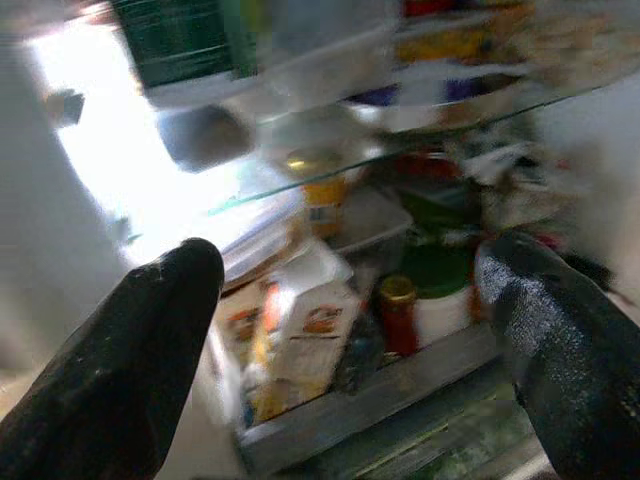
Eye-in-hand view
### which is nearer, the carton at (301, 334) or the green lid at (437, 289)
The carton, I think.

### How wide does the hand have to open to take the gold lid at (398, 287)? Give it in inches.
1.4 in wide.

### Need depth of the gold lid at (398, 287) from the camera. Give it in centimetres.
43.7 cm from the camera.

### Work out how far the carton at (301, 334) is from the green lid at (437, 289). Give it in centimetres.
The distance is about 16.8 cm.

